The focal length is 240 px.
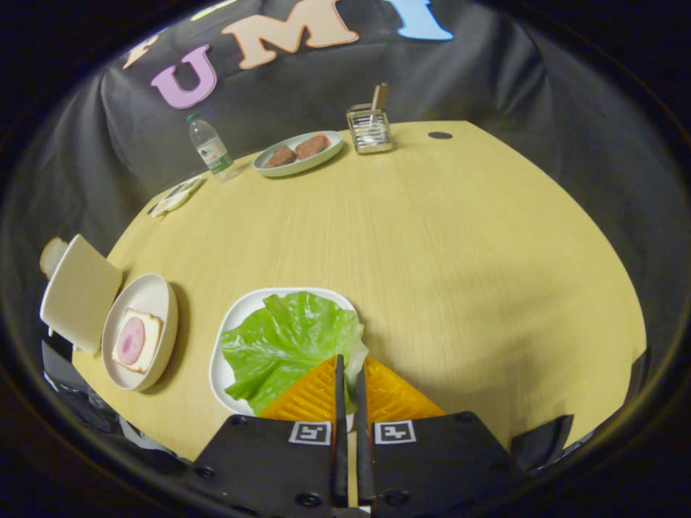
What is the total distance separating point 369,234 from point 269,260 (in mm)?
130

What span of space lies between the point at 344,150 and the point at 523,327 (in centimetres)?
52.7

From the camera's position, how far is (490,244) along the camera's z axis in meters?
0.231

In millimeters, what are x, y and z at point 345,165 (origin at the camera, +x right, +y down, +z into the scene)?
(-1, -214, 436)

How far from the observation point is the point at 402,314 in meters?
0.198

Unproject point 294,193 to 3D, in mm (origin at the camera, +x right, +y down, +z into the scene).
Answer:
(-89, -131, 393)

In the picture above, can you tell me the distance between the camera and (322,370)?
12.1cm

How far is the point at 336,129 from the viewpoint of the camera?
27.26 inches

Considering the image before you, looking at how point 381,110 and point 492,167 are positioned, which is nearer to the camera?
point 492,167

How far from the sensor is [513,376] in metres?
0.130

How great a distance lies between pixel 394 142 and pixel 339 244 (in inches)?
15.04

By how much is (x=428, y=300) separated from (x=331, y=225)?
0.170 meters

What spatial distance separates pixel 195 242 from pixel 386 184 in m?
0.352

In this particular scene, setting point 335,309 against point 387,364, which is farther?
point 335,309

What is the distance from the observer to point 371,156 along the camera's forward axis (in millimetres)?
445

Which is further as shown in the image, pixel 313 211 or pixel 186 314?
pixel 313 211

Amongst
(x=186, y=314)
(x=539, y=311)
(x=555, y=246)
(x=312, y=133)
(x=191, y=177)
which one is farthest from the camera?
(x=191, y=177)

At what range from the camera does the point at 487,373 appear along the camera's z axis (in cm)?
14.0

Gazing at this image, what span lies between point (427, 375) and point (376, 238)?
17.8 cm

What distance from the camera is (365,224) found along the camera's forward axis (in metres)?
0.295

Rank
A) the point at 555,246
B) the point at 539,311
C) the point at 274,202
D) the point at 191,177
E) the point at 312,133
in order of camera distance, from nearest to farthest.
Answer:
1. the point at 539,311
2. the point at 555,246
3. the point at 274,202
4. the point at 312,133
5. the point at 191,177

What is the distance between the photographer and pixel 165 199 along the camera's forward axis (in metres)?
0.568

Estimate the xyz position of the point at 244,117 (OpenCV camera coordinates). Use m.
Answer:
(-0.364, -0.581, 0.637)
